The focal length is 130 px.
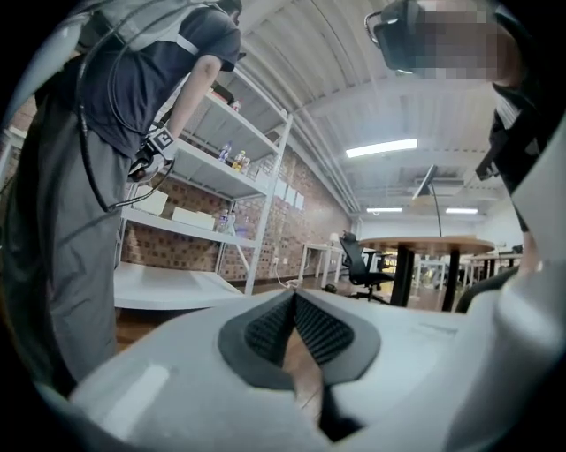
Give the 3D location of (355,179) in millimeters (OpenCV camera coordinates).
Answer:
(1979, -1281, 3453)

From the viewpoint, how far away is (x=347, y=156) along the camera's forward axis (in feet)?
8.943

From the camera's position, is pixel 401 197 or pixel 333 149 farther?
pixel 401 197

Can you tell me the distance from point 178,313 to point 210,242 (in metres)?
0.712

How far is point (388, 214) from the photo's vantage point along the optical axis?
4.070 meters

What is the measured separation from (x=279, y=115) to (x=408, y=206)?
4981 millimetres

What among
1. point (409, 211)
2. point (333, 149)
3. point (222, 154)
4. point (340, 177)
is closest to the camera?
point (222, 154)

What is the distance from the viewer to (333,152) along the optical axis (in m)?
2.662

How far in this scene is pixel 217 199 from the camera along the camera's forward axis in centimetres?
126.9

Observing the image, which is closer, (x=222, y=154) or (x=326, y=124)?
(x=222, y=154)

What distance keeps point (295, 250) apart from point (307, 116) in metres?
2.179

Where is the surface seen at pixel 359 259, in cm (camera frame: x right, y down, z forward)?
(97.6, 47.1, 160.4)

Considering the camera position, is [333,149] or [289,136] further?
[333,149]

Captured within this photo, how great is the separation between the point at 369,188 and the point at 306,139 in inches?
107.93

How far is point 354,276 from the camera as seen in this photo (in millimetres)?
1463

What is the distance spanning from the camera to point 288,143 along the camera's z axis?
2109mm

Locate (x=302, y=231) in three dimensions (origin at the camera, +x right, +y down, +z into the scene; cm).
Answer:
(30.2, 13.4, 243.1)

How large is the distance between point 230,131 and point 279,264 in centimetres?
176.9

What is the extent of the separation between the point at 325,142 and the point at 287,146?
2.261 ft

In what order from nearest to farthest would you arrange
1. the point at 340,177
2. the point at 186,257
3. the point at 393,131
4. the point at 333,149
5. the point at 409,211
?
the point at 186,257 < the point at 393,131 < the point at 333,149 < the point at 340,177 < the point at 409,211

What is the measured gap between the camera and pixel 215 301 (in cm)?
71.7

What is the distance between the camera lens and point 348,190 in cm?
342.3

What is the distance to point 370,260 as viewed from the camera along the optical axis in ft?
4.352
